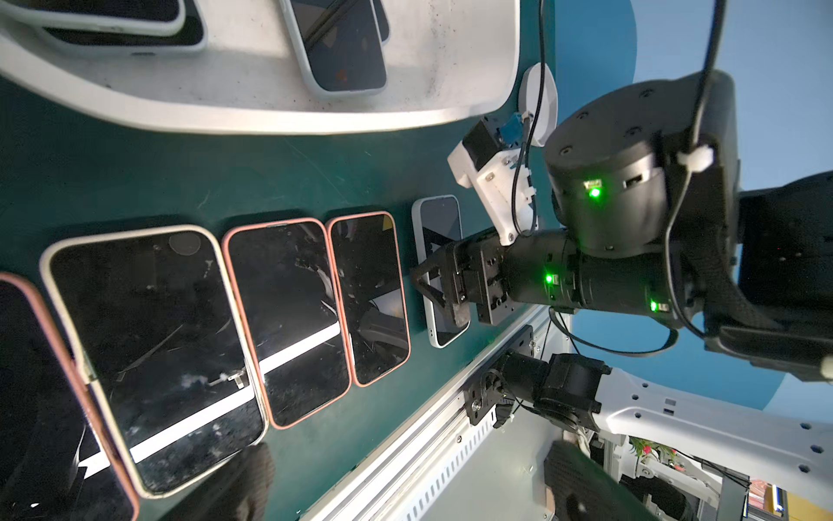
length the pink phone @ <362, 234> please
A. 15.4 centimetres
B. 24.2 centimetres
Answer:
A.
